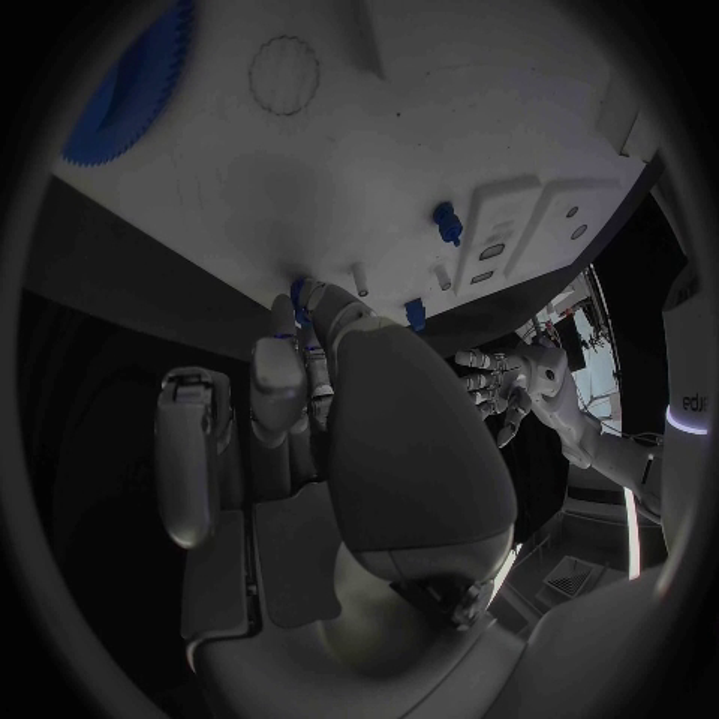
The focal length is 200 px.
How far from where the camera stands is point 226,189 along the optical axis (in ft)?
0.21

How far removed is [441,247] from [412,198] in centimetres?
5.3

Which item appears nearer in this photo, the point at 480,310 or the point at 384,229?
the point at 384,229

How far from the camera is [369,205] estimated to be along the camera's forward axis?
95mm

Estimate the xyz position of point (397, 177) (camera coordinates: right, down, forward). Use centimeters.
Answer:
(2.1, -7.2, 8.3)

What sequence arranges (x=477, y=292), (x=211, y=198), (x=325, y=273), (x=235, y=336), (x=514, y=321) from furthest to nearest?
1. (x=514, y=321)
2. (x=477, y=292)
3. (x=235, y=336)
4. (x=325, y=273)
5. (x=211, y=198)

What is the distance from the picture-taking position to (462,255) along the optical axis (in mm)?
144

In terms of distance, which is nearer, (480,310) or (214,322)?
(214,322)

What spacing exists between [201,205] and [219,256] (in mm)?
30

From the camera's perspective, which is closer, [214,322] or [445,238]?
[445,238]

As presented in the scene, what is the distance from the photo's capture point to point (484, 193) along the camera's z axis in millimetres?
90

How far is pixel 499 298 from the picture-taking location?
261mm

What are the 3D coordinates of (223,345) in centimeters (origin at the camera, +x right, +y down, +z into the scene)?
(-13.6, -1.1, 18.3)

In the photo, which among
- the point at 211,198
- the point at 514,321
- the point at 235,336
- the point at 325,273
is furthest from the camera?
the point at 514,321

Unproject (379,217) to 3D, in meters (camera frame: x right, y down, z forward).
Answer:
(0.014, -0.064, 0.103)

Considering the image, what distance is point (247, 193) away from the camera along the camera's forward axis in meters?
0.07

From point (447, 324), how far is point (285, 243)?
0.924ft

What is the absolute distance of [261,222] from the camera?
85 mm

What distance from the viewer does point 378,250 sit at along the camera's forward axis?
12.8cm

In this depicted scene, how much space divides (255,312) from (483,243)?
188mm

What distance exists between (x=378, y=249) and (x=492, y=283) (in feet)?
0.54

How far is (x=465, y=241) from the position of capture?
130 millimetres

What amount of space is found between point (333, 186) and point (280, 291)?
75 millimetres
